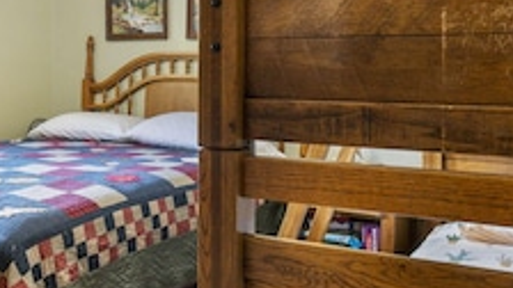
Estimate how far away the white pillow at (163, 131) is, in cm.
367.1
